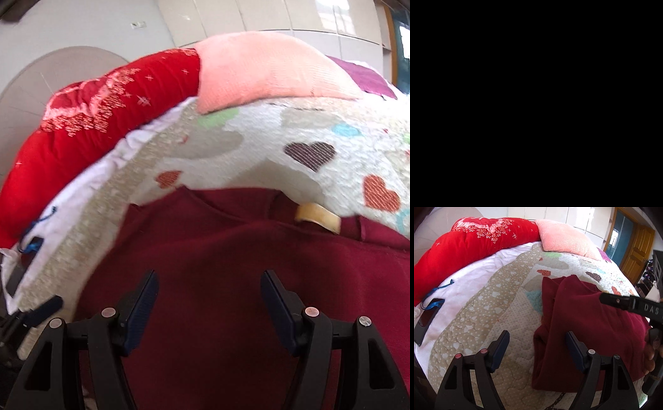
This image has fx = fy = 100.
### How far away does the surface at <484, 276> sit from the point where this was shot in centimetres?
As far as I can tell, the surface at <484, 276> is 25 cm from the camera.

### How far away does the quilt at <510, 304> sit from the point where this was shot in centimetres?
As far as I can tell, the quilt at <510, 304> is 19 cm from the camera.

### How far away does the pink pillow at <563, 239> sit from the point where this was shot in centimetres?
As far as I can tell, the pink pillow at <563, 239> is 38 cm from the camera.

